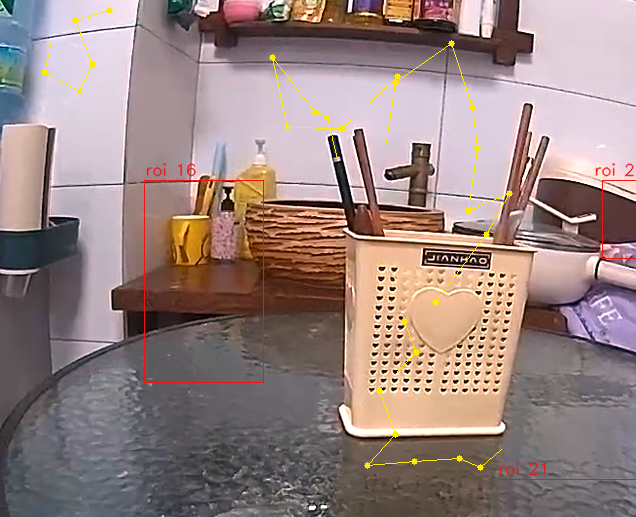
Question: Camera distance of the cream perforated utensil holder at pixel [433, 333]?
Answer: 44.0cm

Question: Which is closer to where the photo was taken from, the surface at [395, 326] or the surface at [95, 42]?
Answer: The surface at [395, 326]

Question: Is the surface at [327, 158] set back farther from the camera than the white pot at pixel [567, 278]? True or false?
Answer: True

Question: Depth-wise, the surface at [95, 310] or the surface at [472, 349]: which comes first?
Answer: The surface at [472, 349]

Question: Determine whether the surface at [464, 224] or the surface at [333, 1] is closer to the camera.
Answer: The surface at [464, 224]

